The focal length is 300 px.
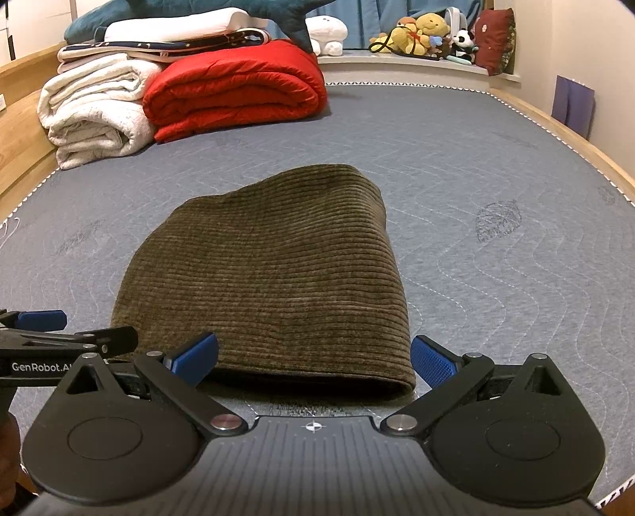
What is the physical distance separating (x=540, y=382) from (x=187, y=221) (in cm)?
38.0

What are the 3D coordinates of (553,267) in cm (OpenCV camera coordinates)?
(34.2, 0.3, 32.8)

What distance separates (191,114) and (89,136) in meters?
0.463

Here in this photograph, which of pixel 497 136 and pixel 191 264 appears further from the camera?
pixel 497 136

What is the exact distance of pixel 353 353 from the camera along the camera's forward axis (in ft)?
0.724

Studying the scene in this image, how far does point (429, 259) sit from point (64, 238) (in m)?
0.759

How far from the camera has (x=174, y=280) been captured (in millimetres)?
289

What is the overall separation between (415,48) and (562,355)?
156.0cm

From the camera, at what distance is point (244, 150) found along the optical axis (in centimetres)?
70.4

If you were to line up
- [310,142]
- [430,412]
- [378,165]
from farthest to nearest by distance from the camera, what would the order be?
[310,142]
[378,165]
[430,412]

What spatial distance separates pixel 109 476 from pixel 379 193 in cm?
38.2

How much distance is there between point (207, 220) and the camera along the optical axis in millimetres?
355

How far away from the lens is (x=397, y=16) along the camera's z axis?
1356 mm

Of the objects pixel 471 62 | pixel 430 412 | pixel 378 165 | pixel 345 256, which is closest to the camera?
pixel 430 412

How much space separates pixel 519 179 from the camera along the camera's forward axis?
1.685ft

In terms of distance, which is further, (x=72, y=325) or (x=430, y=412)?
(x=72, y=325)

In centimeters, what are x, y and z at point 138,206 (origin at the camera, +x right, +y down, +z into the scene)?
(-38.9, -12.9, 55.8)

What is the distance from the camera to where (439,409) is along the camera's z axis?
6.1 centimetres

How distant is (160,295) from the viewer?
275 mm

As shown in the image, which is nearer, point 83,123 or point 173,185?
point 173,185

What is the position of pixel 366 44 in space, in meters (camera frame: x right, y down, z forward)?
(0.331, -1.444, 1.524)

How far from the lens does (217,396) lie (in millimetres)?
249

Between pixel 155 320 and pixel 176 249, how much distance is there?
9.4cm
